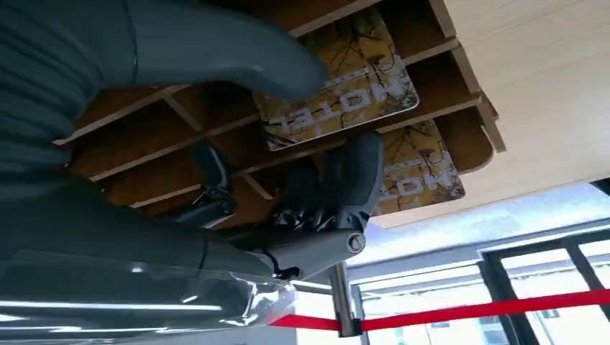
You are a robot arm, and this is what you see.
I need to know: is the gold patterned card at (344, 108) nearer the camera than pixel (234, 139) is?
Yes
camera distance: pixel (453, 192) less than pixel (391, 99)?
No
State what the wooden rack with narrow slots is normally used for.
It is used to hold and sort flat items such as cards.
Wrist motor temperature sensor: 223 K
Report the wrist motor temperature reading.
223 K
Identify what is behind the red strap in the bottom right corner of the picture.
Windows with dark frames
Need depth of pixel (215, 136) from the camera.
14.0 cm
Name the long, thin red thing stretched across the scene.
A red barrier strap
